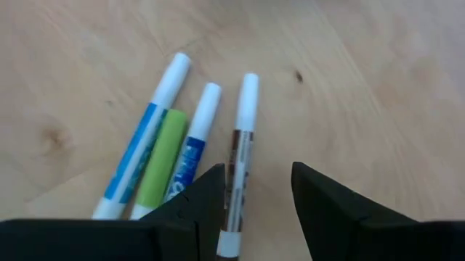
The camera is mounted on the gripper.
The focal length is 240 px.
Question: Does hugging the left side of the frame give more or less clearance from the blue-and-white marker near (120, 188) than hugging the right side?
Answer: Less

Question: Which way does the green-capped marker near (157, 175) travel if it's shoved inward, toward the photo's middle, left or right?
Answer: Right

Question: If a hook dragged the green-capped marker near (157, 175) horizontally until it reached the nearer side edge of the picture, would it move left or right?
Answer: Left

